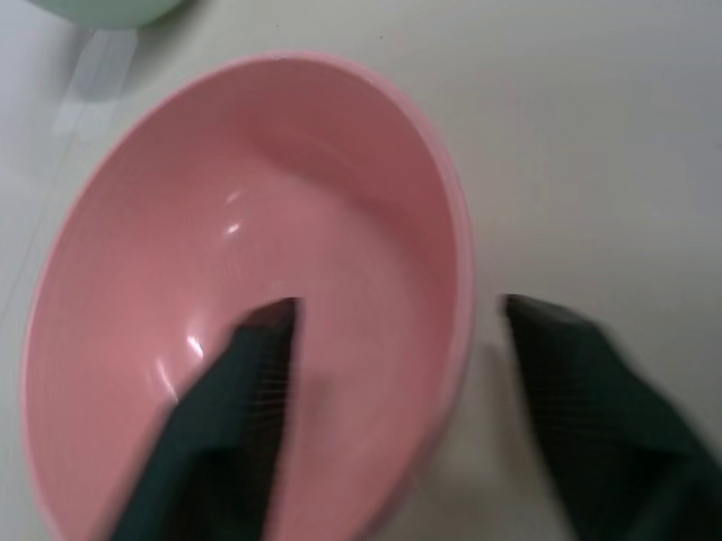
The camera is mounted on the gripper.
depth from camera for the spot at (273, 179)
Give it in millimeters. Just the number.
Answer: 161
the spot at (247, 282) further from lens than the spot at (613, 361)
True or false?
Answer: True.
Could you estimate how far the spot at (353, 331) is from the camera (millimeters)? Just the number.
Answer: 134
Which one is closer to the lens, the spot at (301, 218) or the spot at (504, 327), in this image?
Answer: spot at (504, 327)
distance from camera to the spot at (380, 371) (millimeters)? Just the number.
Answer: 124
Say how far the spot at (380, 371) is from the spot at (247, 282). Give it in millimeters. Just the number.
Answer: 64
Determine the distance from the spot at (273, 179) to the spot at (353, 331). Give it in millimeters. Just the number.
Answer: 65
